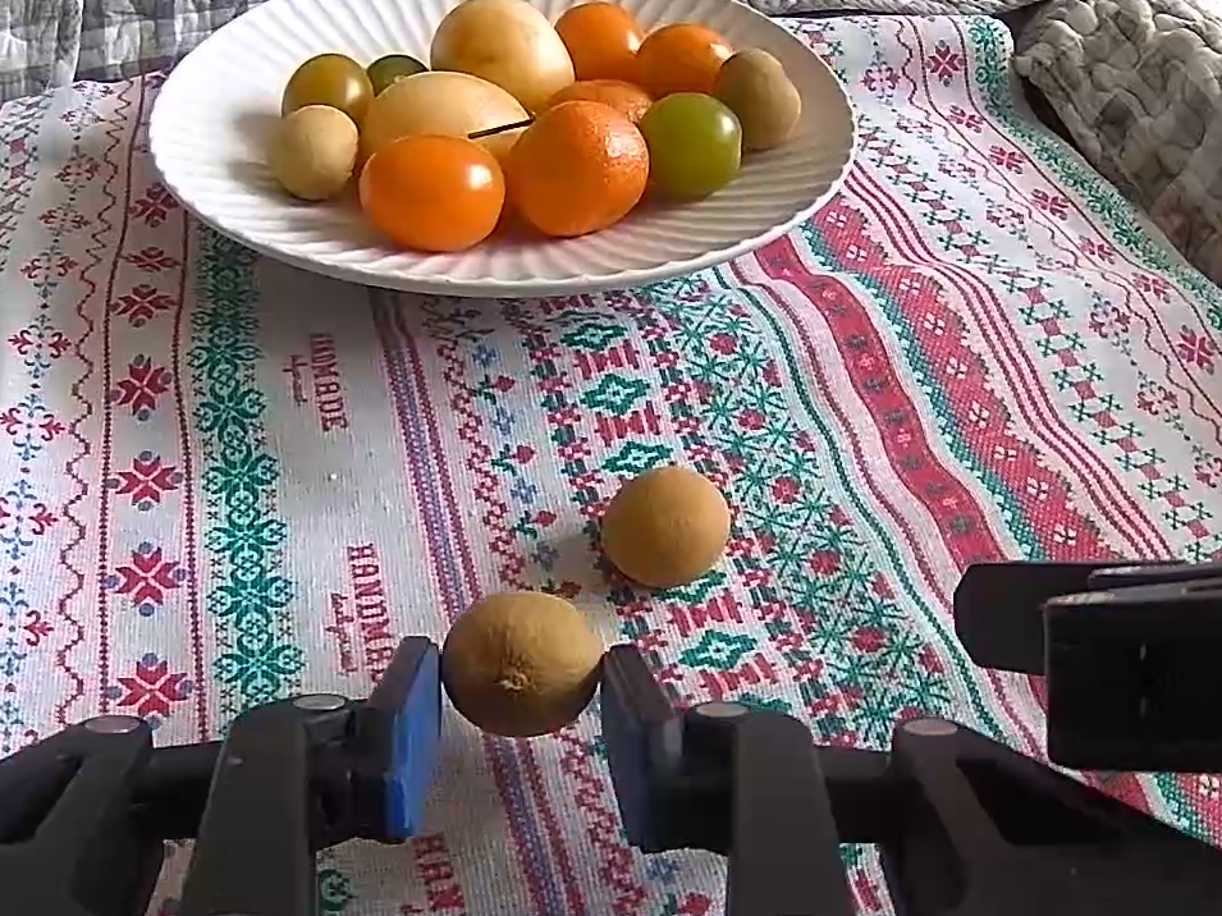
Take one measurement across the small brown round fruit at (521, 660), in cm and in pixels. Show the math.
Actual size ≈ 2.4 cm
Edge pixels: (504, 736), (537, 591)
Apparent size = √((537 − 504)² + (736 − 591)²) = 149 px
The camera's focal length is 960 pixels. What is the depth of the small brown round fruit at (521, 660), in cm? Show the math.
Distance from the camera = focal length × actual size ÷ apparent size = 960 × 2.4 ÷ 149 = 15.5 cm
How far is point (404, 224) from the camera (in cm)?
22.7
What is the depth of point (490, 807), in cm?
16.5
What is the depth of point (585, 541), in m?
0.207
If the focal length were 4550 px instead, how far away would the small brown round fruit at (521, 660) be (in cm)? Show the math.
Distance from the camera = focal length × actual size ÷ apparent size = 4550 × 2.4 ÷ 149 = 73.3 cm
